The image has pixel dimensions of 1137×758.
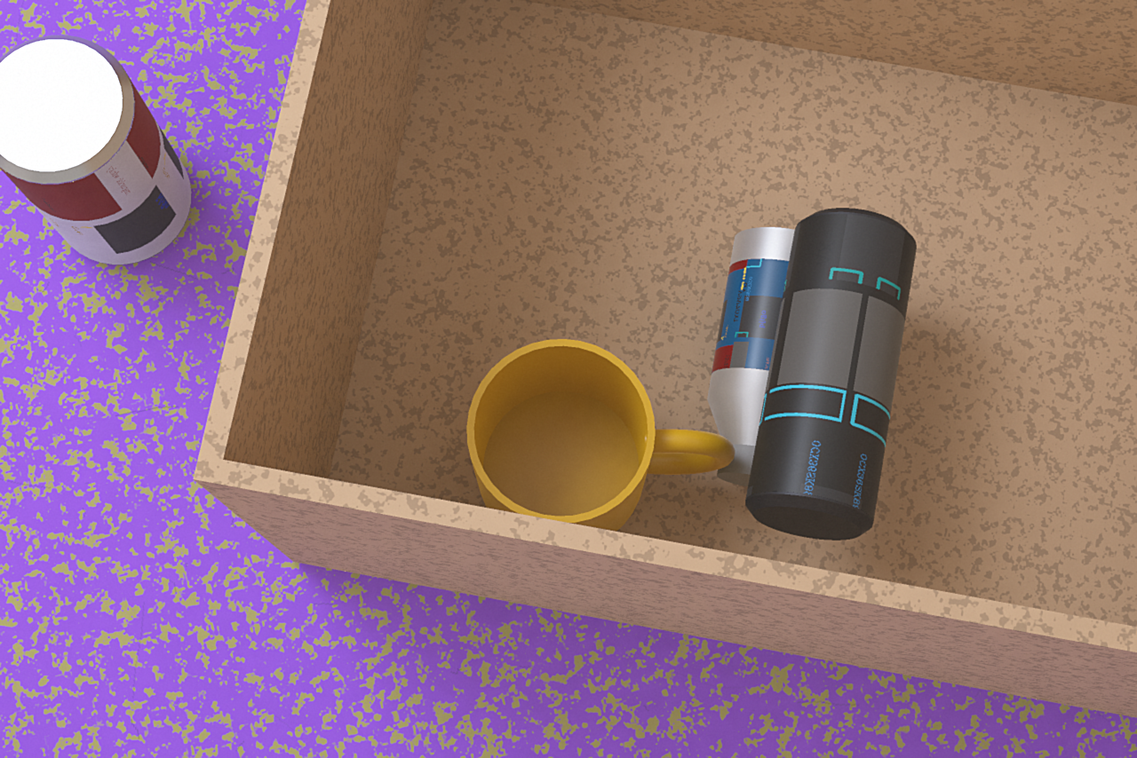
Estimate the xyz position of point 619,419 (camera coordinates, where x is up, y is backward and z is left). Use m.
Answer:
(-0.019, -0.800, -0.024)

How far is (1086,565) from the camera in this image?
790 mm

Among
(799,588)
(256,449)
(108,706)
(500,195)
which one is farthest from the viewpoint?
(500,195)

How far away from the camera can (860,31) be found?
81.8cm

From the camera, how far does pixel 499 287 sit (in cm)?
81.9

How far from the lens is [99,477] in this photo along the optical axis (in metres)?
0.80

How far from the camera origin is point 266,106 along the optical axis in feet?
2.77

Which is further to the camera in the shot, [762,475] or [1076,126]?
[1076,126]

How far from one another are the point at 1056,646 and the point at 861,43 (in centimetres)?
35.1

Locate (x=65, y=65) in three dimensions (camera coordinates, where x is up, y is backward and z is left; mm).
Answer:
(130, -716, 209)

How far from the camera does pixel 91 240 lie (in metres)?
0.78

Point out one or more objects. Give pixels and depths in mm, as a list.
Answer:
- can (89, 150): 708 mm

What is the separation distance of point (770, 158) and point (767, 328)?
0.11 meters

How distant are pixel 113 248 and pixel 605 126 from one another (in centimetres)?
24.0

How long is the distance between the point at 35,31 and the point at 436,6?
0.20 meters

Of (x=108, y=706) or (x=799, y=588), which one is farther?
(x=108, y=706)

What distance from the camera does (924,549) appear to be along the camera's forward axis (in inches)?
31.14

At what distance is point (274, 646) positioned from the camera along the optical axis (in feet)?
2.57
